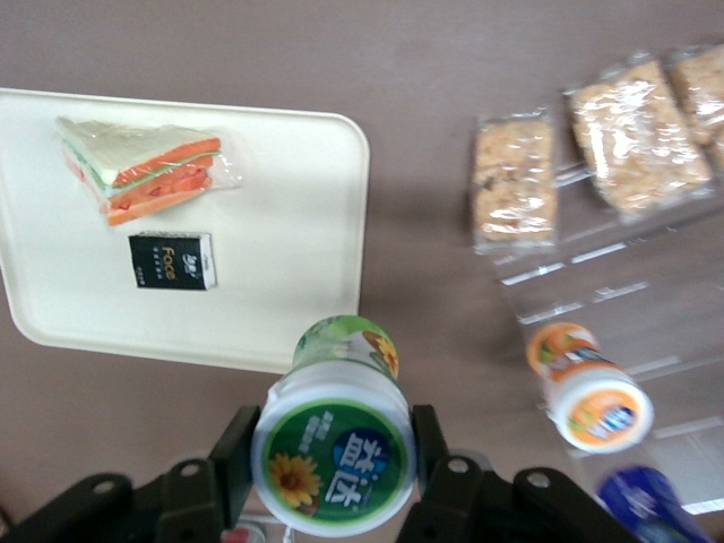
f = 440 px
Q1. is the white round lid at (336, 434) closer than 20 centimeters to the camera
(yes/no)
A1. Yes.

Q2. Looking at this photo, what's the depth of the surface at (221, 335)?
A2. 46.9 centimeters.

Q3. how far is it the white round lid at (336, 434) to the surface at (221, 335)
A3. 37.1 centimeters.

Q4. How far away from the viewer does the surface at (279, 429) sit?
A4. 12.9 centimeters.

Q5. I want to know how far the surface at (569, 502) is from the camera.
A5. 9.0 centimeters.

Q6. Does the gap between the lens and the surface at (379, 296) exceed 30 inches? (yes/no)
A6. No.

